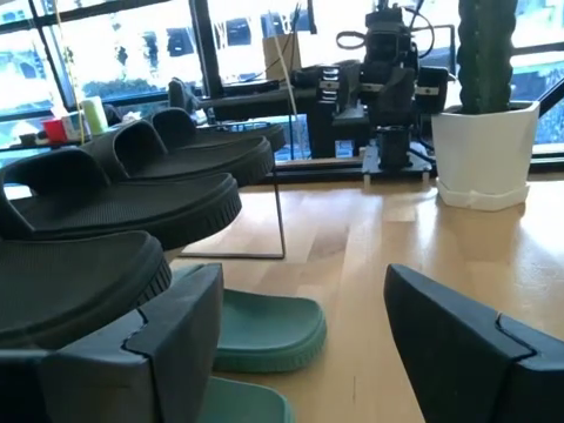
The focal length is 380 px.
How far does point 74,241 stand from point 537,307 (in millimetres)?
393

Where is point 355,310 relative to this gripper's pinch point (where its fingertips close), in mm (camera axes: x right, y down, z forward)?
(67, 80, 276)

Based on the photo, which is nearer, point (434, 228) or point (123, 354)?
point (123, 354)

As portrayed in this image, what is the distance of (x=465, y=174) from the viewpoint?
555mm

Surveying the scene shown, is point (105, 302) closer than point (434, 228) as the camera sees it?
Yes

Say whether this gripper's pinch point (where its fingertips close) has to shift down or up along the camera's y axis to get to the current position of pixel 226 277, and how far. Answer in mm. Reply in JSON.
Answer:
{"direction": "down", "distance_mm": 62}

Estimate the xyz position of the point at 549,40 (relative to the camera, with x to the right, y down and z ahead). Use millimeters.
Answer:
(1673, -1071, 2410)

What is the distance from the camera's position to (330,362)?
32.6cm

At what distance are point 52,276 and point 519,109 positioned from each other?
609mm

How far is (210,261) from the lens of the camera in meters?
0.51

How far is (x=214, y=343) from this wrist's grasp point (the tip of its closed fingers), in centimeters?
3.1

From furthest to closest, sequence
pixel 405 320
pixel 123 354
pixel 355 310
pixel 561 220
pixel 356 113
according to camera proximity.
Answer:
pixel 356 113, pixel 561 220, pixel 355 310, pixel 405 320, pixel 123 354

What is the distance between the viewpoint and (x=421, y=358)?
0.09 metres

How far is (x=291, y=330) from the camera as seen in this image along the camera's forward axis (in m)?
0.33

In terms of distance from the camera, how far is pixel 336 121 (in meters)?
1.01

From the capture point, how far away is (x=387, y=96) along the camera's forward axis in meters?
0.56

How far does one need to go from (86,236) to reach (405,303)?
188 millimetres

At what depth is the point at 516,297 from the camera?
1.231ft

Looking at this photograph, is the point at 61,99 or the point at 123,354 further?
the point at 61,99

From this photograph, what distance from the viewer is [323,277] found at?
17.62 inches

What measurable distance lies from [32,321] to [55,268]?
0.04 m

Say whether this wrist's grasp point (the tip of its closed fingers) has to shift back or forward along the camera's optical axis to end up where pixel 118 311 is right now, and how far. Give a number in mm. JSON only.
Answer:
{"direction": "forward", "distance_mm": 48}

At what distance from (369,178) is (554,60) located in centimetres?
249.5

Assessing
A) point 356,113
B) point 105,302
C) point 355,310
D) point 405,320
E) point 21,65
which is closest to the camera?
point 405,320

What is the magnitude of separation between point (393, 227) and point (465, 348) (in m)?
0.49

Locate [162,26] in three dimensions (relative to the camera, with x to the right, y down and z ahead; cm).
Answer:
(-83.7, -129.7, 264.2)

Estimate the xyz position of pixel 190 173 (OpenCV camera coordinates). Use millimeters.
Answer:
(-68, -29, 284)
